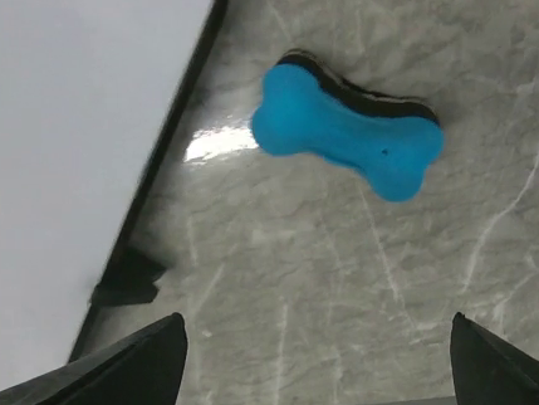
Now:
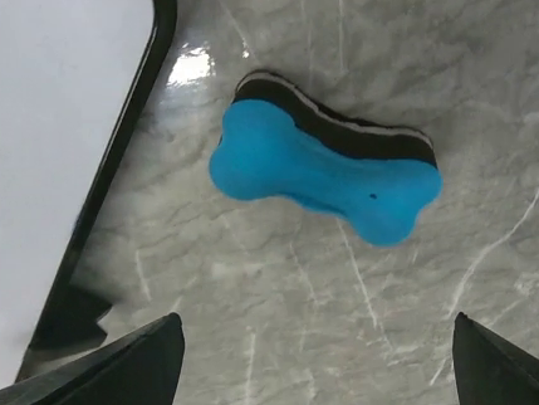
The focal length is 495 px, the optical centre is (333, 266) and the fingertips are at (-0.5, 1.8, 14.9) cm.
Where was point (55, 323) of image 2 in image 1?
[115, 282]
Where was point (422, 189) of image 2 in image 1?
[427, 145]
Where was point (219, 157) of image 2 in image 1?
[258, 116]
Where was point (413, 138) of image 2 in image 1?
[420, 105]
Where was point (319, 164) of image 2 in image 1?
[340, 122]
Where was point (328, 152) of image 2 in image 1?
[347, 111]
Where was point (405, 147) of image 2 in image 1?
[411, 108]
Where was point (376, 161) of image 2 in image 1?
[386, 118]
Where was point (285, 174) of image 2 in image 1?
[312, 130]
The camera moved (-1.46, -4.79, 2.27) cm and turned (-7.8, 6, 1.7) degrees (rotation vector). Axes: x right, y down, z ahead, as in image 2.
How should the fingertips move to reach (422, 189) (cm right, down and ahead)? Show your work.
In image 1: (427, 145)
Lens distortion: small
Corrected for the turn = (427, 145) rotated by (7.8, -6, -1.7) degrees = (372, 71)
Parallax in y = 71 - 189 = -118 px
Pixels from centre = 71 - 266 = -195 px
Depth = (focal length × move down - pixels from centre × move ahead) / parallax = (495 × (-4.79) - (-195) × 2.27) / (-118) = (-2371.05 - (-442.65)) / (-118) = -1928.4 / (-118) = 16.3 cm
Right of the camera = (x - centre x) × depth / focal length = (422 - 333) × 16.3 / 495 = 2.9 cm
Down from the camera = (y - centre y) × depth / focal length = (189 - 266) × 16.3 / 495 = -2.5 cm
Offset = (right, down, depth) - fingertips = (2.9, -2.5, 16.3) - (-0.5, 1.8, 14.9) = (3.4, -4.3, 1.4) cm
Between the fingers? no
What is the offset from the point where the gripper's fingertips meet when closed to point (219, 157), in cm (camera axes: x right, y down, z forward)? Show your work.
In image 1: (258, 116)
Lens distortion: small
Corrected for the turn = (258, 116) rotated by (7.8, -6, -1.7) degrees = (192, 38)
Parallax in y = 38 - 157 = -119 px
Pixels from centre = 38 - 266 = -228 px
Depth = (focal length × move down - pixels from centre × move ahead) / parallax = (495 × (-4.79) - (-228) × 2.27) / (-119) = (-2371.05 - (-517.56)) / (-119) = -1853.49 / (-119) = 15.6 cm
Right of the camera = (x - centre x) × depth / focal length = (219 - 333) × 15.6 / 495 = -3.6 cm
Down from the camera = (y - centre y) × depth / focal length = (157 - 266) × 15.6 / 495 = -3.4 cm
Offset = (right, down, depth) - fingertips = (-3.6, -3.4, 15.6) - (-0.5, 1.8, 14.9) = (-3.1, -5.2, 0.7) cm
Between the fingers? no
